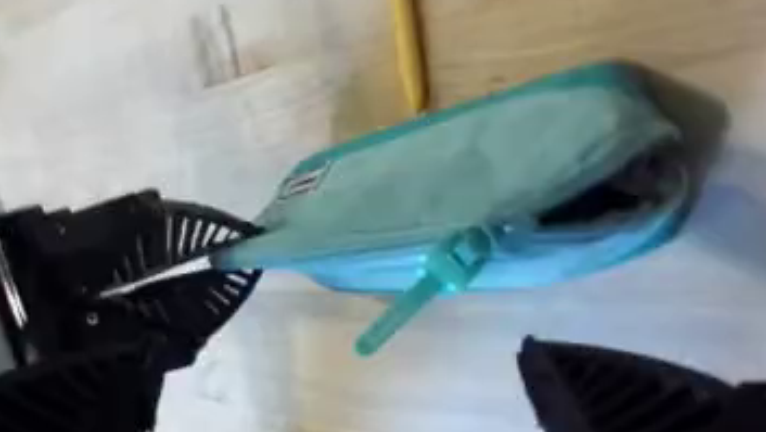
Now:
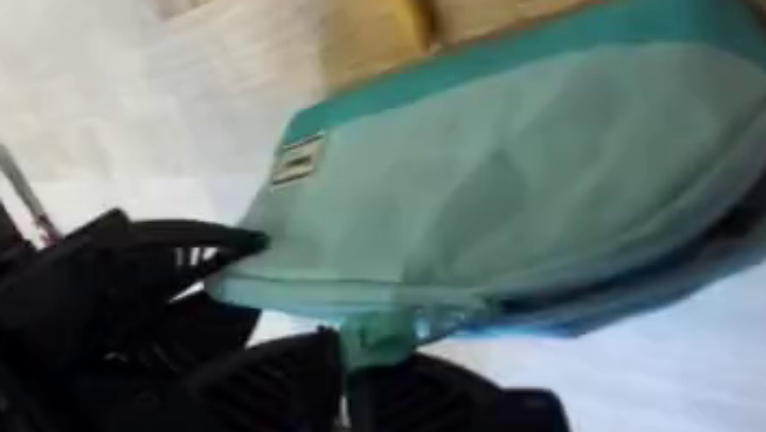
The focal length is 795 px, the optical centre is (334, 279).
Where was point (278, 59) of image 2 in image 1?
[296, 124]
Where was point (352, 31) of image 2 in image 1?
[363, 101]
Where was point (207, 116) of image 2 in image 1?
[217, 173]
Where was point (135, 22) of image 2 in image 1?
[178, 89]
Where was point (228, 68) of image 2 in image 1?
[250, 131]
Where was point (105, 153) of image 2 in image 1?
hidden
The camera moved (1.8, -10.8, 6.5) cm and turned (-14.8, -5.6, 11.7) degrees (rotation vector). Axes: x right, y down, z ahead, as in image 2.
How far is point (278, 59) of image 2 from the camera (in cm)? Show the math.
In image 1: (296, 124)
Lens distortion: small
Corrected for the turn = (296, 124) rotated by (14.8, 5.6, -11.7) degrees = (318, -100)
Disparity in y = -100 - 59 = -159 px
Pixels from centre = -100 - 279 = -379 px
Depth = (focal length × move down - pixels from centre × move ahead) / disparity = (795 × (-10.8) - (-379) × 6.5) / (-159) = (-8586 - (-2463.5)) / (-159) = -6122.5 / (-159) = 38.5 cm
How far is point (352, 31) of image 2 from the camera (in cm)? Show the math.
In image 1: (363, 101)
Lens distortion: small
Corrected for the turn = (363, 101) rotated by (14.8, 5.6, -11.7) degrees = (385, -145)
Disparity in y = -145 - 31 = -176 px
Pixels from centre = -145 - 279 = -424 px
Depth = (focal length × move down - pixels from centre × move ahead) / disparity = (795 × (-10.8) - (-424) × 6.5) / (-176) = (-8586 - (-2756)) / (-176) = -5830 / (-176) = 33.1 cm
